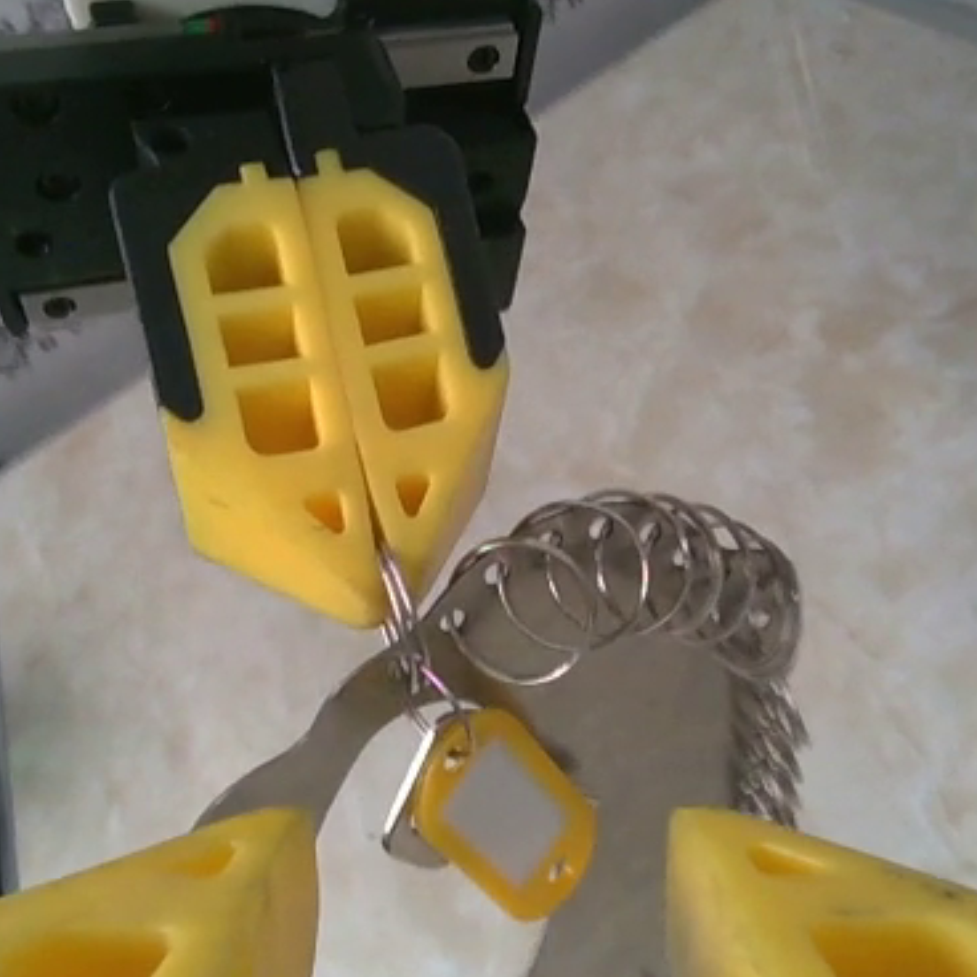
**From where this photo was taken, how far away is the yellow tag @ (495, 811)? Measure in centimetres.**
Its depth is about 15.7 centimetres.

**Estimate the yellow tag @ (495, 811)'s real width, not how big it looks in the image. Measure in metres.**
Approximately 0.021 metres.

